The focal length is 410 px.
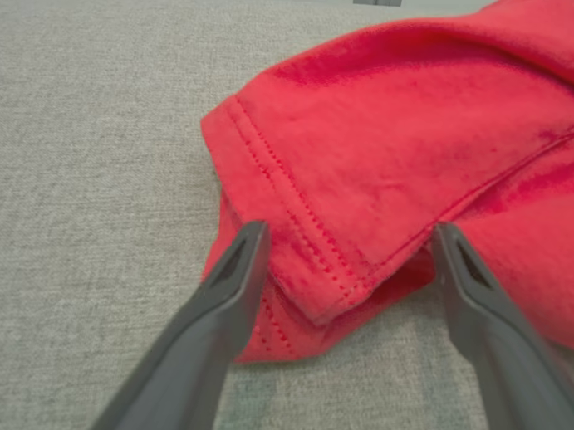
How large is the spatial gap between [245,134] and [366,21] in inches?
7.22

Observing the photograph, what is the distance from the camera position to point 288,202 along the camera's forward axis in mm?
114

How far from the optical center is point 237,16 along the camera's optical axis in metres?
0.270

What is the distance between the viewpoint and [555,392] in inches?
2.23

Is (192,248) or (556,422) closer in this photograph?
(556,422)

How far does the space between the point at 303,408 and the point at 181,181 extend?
9.5 centimetres

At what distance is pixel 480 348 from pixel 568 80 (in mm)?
105

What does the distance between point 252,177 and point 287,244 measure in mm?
26

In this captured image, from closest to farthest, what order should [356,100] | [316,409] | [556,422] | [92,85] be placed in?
1. [556,422]
2. [316,409]
3. [356,100]
4. [92,85]

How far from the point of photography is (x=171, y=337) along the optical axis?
0.240 ft

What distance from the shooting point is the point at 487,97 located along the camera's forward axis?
12.2 centimetres

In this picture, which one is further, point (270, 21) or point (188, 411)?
point (270, 21)

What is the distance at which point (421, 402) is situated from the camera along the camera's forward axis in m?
0.110

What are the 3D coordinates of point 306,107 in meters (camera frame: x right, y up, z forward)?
(0.007, 0.036, 0.133)

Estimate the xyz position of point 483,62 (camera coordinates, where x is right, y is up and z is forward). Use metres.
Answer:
(0.066, 0.051, 0.127)

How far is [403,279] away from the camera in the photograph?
12.0cm

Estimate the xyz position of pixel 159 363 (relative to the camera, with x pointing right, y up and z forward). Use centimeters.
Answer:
(-2.0, -2.4, 6.9)

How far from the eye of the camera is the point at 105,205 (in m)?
0.154

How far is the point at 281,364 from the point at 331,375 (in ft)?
0.048

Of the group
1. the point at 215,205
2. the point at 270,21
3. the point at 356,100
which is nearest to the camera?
the point at 356,100

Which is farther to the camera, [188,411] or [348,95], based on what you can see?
[348,95]

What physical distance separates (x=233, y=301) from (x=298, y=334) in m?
0.039

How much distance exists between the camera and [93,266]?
137mm
